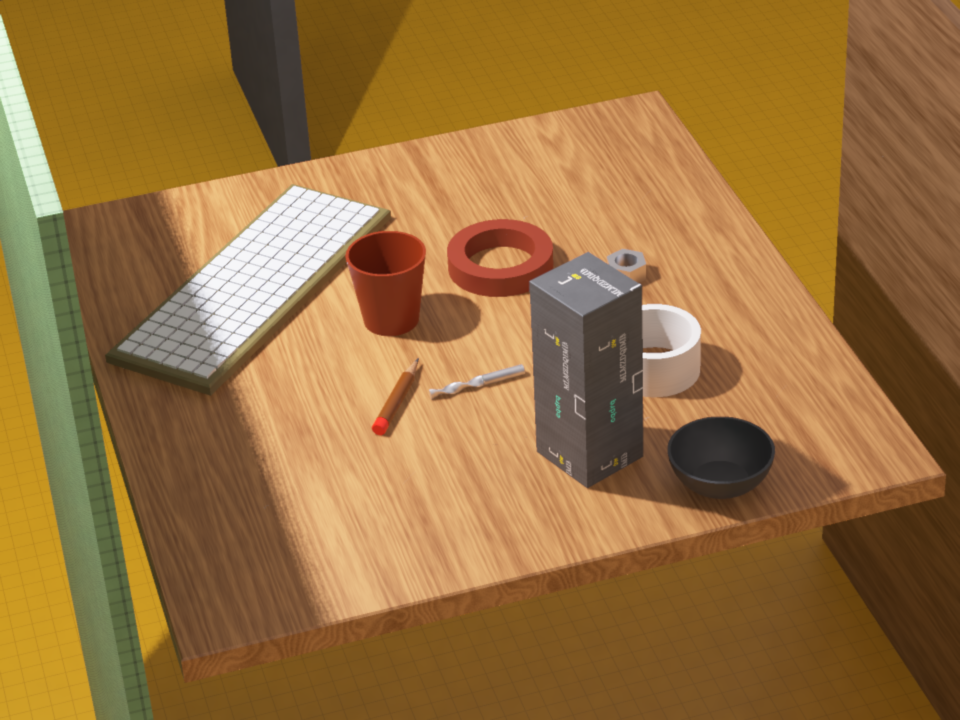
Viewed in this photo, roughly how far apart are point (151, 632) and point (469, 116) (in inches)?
55.52

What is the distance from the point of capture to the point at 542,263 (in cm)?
255.1

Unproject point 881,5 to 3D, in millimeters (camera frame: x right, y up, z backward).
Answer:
(468, 413, -2809)

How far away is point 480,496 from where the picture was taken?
7.500ft

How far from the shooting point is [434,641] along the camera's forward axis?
327.6cm

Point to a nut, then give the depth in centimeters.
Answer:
(629, 264), 257.3 centimeters

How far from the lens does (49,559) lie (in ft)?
11.32

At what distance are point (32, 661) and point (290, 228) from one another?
93.6 cm

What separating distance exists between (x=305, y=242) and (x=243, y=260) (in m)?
0.07

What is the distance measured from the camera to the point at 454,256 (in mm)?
2570

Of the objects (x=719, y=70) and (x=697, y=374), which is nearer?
(x=697, y=374)

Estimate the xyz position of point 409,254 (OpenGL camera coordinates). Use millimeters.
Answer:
(-73, 110, -2506)

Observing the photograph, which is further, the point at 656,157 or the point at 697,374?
the point at 656,157

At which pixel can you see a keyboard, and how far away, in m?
[247, 290], 2.549 m

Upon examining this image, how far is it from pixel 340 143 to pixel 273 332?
1.85 meters

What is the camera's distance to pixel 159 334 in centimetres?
249.3

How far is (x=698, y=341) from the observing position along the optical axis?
2.39m

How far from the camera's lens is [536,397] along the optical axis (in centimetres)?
229.2
